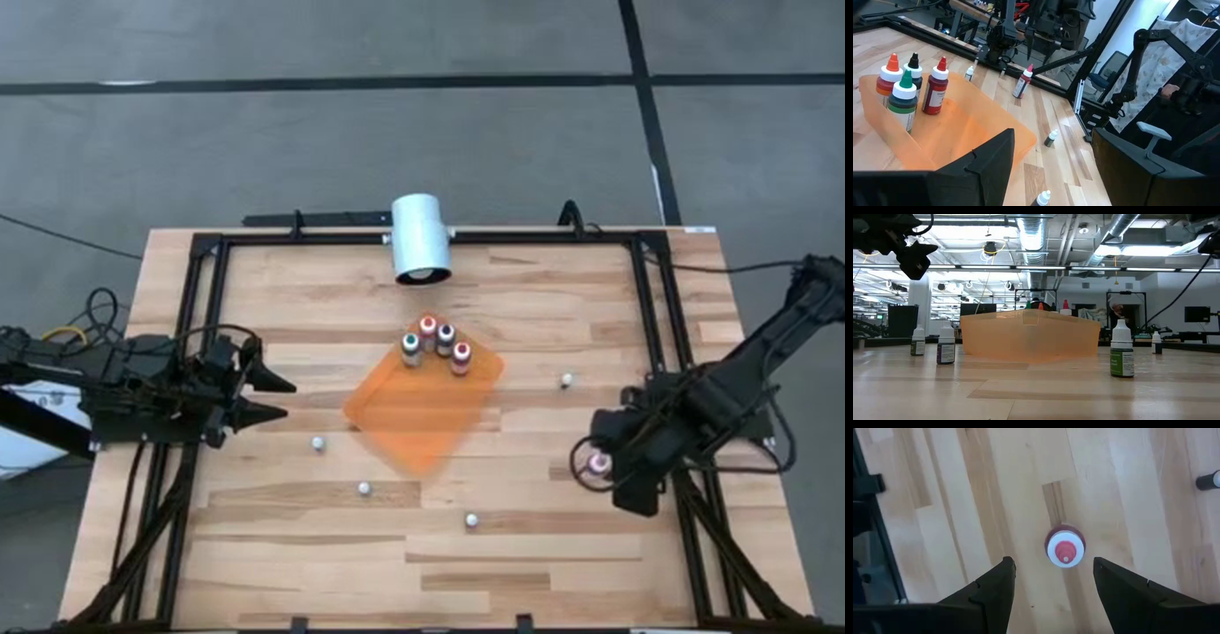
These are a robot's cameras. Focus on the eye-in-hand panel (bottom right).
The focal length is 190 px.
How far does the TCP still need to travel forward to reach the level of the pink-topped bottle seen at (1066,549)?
It's 2.8 cm.
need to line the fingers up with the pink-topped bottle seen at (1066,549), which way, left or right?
Right for the pink-topped bottle seen at (1066,549).
